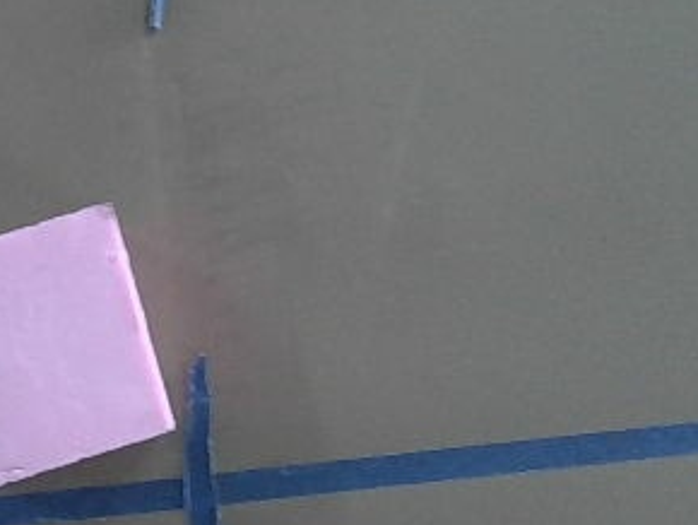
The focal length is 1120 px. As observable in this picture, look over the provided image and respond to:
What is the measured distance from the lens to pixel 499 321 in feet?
1.148

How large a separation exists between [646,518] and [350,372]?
100 mm

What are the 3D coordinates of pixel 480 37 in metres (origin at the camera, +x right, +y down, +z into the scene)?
(0.040, -0.069, 0.357)

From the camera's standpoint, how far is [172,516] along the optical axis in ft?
1.077

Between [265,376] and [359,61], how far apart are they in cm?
10.1

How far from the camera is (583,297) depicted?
1.165ft

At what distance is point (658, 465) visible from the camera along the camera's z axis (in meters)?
0.355

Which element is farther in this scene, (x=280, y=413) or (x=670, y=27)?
(x=670, y=27)

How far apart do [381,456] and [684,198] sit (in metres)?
0.123

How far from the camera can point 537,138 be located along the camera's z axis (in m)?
0.357

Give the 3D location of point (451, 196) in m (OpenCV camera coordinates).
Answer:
(0.031, -0.020, 0.351)

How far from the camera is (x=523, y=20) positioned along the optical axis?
0.359 metres

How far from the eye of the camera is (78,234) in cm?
27.6

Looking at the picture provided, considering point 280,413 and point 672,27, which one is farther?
point 672,27

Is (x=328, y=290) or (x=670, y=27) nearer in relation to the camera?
(x=328, y=290)

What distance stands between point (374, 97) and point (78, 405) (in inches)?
5.43

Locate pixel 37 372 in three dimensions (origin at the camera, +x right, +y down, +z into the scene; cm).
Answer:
(-7.7, 2.7, 27.1)

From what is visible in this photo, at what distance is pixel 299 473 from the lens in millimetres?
335

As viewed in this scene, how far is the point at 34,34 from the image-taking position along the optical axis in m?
0.334

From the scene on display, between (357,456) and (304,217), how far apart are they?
0.074 m

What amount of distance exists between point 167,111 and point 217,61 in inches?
0.87
